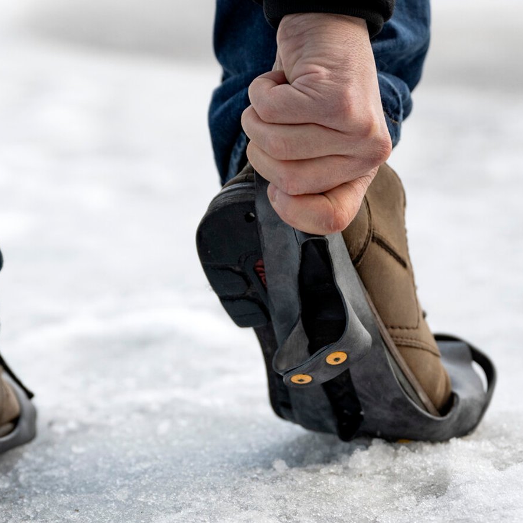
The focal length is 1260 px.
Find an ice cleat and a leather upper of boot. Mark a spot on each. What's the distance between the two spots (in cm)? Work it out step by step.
Ice cleat: pixel (341, 320), depth ≈ 75.4 cm
Leather upper of boot: pixel (391, 279), depth ≈ 81.2 cm
Difference in the image plane ≈ 4.8 cm
Depth difference = 81.2 - 75.4 = 5.8 cm
Distance = √(difference in the image plane² + depth difference²) = √(4.8² + 5.8²) = 7.5 cm
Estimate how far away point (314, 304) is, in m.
0.76
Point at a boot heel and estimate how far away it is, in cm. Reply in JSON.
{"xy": [234, 255], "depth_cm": 75.4}
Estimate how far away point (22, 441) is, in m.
0.89
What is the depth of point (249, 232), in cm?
74.3
